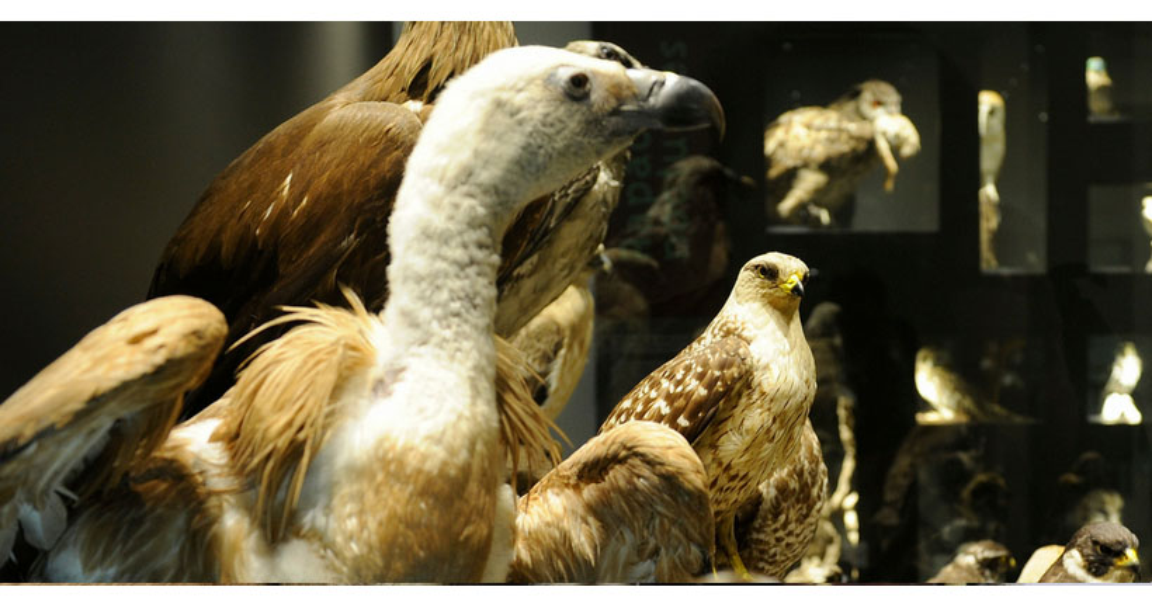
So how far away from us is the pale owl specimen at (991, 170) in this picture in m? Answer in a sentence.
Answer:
The pale owl specimen at (991, 170) sits about 2.51 m away.
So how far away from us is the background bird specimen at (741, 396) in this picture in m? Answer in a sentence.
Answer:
The background bird specimen at (741, 396) sits about 2.37 m away.
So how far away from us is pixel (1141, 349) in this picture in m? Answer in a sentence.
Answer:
Pixel (1141, 349) sits about 2.52 m away.
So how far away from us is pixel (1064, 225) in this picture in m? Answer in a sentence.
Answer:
Pixel (1064, 225) sits about 2.52 m away.
